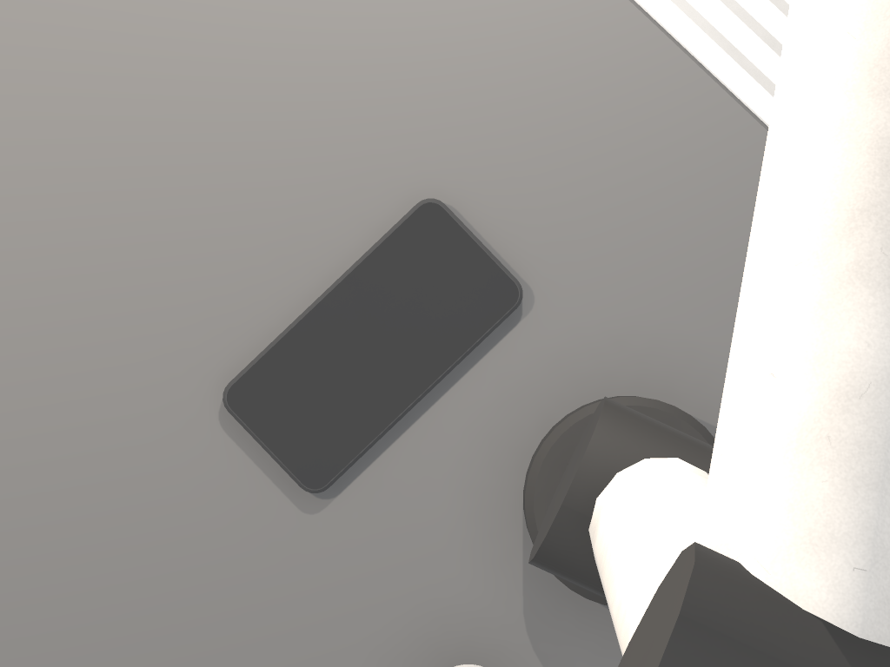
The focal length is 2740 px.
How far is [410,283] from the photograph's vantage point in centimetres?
130.1

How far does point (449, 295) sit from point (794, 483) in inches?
27.33

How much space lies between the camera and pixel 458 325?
1.300 meters

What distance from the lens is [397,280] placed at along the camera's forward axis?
1.301 metres

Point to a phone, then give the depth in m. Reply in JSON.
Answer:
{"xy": [372, 346], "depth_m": 1.300}

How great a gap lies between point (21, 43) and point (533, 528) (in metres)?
0.336

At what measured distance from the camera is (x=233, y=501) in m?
1.307

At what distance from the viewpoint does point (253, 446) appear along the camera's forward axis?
1.308 m

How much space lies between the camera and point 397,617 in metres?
1.307

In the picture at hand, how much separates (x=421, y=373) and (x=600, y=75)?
0.546 feet

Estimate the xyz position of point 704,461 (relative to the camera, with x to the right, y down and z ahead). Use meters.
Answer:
(0.105, 0.052, 1.107)

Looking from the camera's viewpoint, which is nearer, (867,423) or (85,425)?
(867,423)

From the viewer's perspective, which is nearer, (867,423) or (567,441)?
(867,423)

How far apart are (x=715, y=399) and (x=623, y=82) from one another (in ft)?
0.518

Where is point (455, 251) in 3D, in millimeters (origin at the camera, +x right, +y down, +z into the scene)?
(5, -39, 1301)

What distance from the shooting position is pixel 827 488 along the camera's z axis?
610 millimetres

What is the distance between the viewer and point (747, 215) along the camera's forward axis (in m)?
1.310
